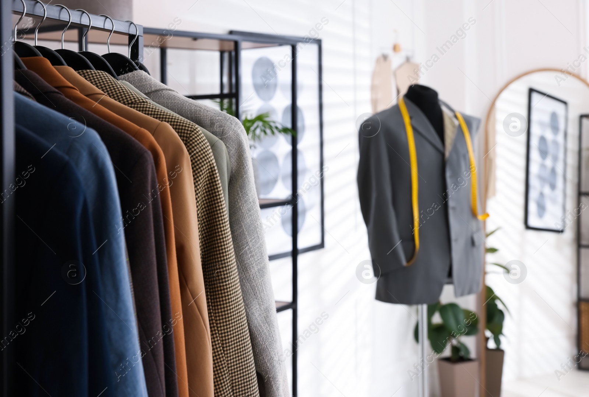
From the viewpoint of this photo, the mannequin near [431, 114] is 2.8 metres away.
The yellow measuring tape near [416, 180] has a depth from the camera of 2.7 metres.
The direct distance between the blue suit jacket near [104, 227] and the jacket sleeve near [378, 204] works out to 1.4 metres.
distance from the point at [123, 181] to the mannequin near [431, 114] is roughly 1.6 metres
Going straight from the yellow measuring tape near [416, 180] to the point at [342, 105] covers 0.8 metres.
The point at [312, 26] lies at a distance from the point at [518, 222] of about 1.3 metres.
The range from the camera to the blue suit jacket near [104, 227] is 1.4 metres.
